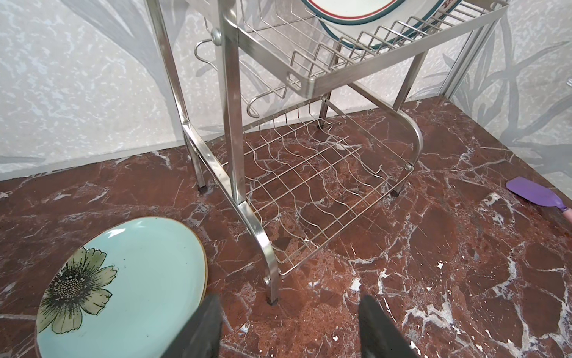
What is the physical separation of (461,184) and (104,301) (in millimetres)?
676

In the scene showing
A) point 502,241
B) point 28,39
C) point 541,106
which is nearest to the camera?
point 28,39

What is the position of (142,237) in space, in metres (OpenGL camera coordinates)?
(-0.223, -0.084, -0.411)

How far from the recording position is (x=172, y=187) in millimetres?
487

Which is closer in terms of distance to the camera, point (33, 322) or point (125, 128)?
point (33, 322)

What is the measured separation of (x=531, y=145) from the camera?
2.111 feet

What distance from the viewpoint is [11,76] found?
398 mm

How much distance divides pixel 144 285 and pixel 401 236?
0.422 metres

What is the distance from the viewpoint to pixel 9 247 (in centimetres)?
40.0

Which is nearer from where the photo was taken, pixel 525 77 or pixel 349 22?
pixel 349 22

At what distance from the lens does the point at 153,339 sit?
0.335 metres

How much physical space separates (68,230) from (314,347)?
1.356 feet

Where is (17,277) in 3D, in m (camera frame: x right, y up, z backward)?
(-0.376, -0.127, -0.376)

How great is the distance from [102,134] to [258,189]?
327mm

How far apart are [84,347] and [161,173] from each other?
26.8 centimetres

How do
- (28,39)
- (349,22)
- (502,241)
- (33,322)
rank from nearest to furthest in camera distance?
1. (349,22)
2. (33,322)
3. (28,39)
4. (502,241)

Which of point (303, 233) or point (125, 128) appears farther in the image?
point (125, 128)

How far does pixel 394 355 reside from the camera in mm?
67

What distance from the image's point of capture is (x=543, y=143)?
620 mm

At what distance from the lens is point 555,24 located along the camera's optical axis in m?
0.546

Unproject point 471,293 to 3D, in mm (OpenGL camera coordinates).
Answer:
(300, -171, -411)

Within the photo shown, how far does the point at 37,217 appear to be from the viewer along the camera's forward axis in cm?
43.3

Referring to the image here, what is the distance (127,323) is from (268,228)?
0.224m
